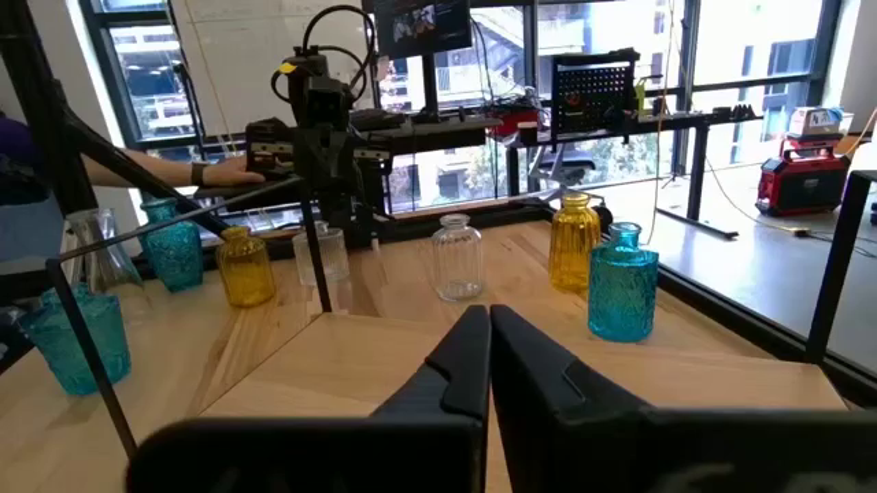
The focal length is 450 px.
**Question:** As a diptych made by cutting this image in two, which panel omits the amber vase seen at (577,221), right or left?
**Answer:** left

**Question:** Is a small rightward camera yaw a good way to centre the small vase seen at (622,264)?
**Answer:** yes

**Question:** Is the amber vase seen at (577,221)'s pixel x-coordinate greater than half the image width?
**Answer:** yes

